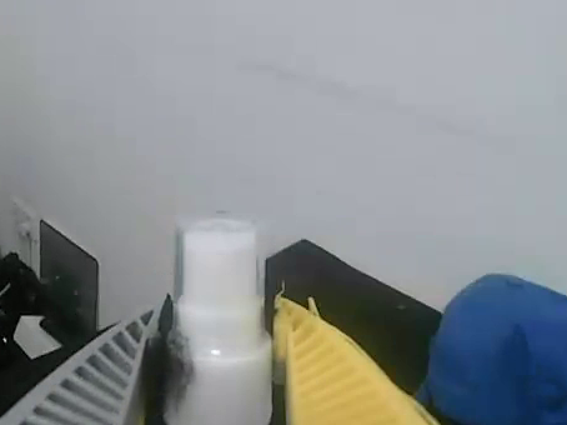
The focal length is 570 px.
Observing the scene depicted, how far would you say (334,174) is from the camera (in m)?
0.764

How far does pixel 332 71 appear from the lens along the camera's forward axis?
2.371ft

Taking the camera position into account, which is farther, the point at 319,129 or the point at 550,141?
the point at 319,129

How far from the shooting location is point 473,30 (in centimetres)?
59.1

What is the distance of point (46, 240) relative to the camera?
4.858ft

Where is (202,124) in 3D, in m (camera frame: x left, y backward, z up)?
(0.133, -0.923, 0.145)

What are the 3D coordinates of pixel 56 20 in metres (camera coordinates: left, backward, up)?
(0.475, -1.156, 0.402)

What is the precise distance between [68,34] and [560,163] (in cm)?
96.5

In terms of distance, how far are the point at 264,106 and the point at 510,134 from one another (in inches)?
13.71

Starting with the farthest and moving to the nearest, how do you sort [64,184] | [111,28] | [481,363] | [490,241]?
1. [64,184]
2. [111,28]
3. [490,241]
4. [481,363]

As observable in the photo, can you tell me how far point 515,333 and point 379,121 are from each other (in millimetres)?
295

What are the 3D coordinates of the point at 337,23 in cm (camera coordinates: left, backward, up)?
(-6.6, -70.0, 23.2)

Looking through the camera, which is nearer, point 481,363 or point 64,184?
point 481,363

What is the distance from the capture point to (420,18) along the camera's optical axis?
2.053ft

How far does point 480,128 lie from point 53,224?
1.146 metres

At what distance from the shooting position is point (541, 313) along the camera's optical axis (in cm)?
52.3

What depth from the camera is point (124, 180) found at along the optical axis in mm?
1134

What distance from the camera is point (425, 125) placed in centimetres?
65.8

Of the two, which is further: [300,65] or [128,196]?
[128,196]

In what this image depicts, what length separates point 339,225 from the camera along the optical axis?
782mm

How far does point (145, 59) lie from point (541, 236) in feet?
2.301

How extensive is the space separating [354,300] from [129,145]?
0.579m

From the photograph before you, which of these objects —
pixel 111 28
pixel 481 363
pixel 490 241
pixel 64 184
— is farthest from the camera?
pixel 64 184
